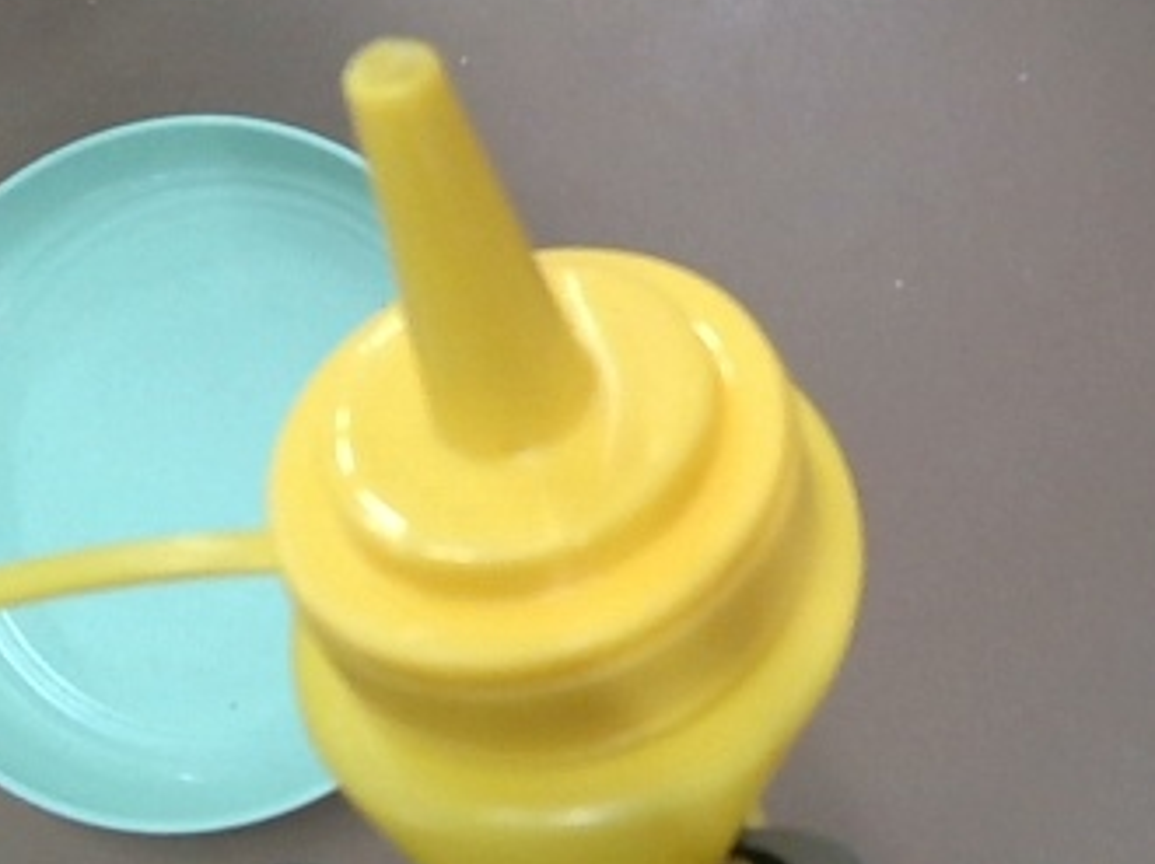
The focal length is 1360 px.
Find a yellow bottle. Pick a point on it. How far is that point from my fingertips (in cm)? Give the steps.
Where the fingertips would meet: pixel (674, 778), depth: about 16.4 cm
Yellow bottle: pixel (565, 505), depth: about 9.3 cm
Forward = object depth - fingertip depth = 9.3 - 16.4 = -7.1 cm
Right of the fingertips: about -0.3 cm
Down from the fingertips: about -4.5 cm
Total distance = sqrt(forward^2 + right^2 + down^2) = sqrt((-7.1)^2 + (-0.3)^2 + (-4.5)^2) = 8.4 cm
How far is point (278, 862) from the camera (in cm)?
38.2
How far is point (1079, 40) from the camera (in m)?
0.399
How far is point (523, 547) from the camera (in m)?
0.091
